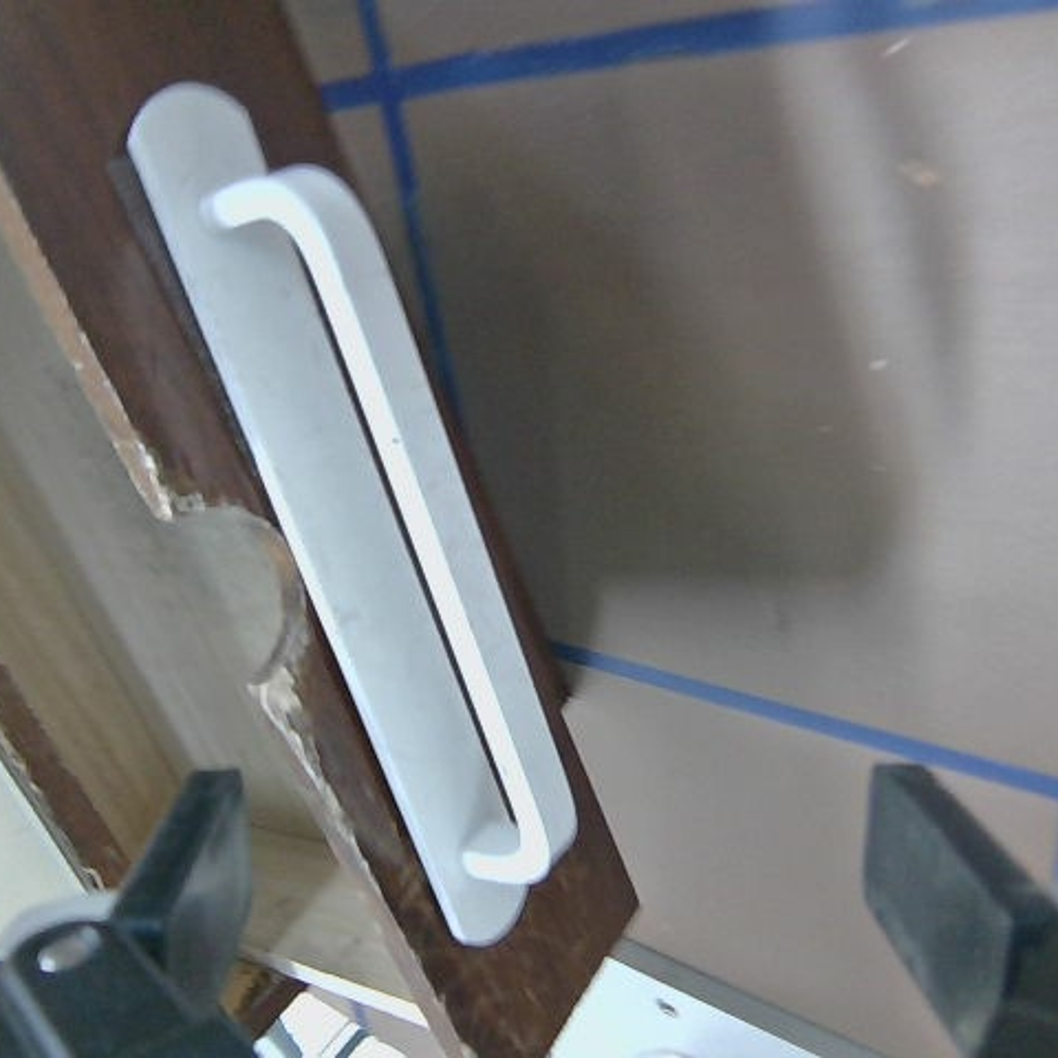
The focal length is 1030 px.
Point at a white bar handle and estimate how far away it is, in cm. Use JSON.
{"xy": [303, 199], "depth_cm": 18.4}
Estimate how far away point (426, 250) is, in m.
0.376
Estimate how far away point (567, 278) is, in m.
0.346
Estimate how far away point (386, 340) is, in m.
0.194
